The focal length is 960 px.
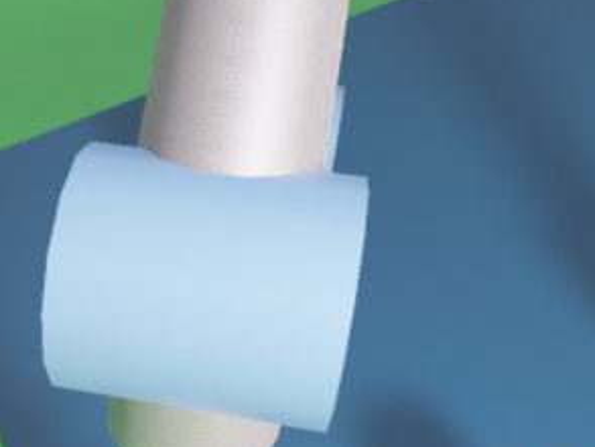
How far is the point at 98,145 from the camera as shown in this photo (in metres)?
0.357

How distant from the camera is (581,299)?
81.6cm

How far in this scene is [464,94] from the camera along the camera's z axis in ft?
3.261

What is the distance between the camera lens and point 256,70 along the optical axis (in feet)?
1.165
